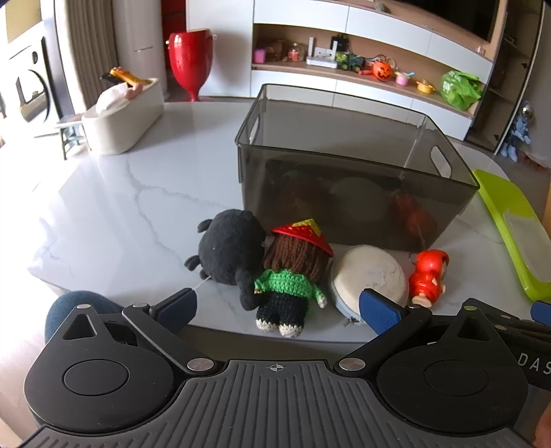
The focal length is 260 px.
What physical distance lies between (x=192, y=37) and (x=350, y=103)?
45.63 inches

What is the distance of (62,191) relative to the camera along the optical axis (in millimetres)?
383

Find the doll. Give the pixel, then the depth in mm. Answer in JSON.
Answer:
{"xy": [293, 272], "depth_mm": 256}

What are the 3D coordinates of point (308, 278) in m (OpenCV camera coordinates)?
(0.035, 0.053, 0.259)

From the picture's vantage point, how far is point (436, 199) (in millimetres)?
254

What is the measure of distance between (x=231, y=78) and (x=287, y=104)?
4.500 ft

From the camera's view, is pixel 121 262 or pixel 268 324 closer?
pixel 268 324

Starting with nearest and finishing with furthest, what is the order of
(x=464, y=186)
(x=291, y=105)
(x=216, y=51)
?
(x=464, y=186) < (x=291, y=105) < (x=216, y=51)

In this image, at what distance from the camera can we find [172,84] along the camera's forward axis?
160.3cm

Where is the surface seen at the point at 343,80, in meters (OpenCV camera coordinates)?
(0.443, -0.944, 1.425)

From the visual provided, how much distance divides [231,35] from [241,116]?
114.7 centimetres

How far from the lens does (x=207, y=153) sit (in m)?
0.466

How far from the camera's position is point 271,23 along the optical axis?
3.904 feet

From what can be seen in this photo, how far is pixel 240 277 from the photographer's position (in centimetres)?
25.2

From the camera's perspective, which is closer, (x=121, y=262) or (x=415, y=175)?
(x=415, y=175)

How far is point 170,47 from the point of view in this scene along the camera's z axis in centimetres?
106.6

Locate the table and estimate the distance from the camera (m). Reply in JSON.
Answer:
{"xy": [121, 207], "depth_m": 0.365}

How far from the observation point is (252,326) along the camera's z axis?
0.266 meters

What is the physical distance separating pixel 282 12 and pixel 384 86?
0.807 meters

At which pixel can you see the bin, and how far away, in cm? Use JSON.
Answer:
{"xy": [344, 165], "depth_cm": 24.1}
